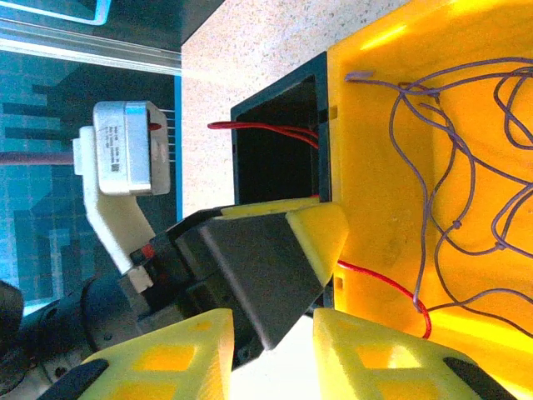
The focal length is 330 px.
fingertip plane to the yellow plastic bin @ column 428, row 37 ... 95 millimetres.
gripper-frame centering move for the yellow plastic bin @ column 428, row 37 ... 70 millimetres to the right; 75 millimetres up.
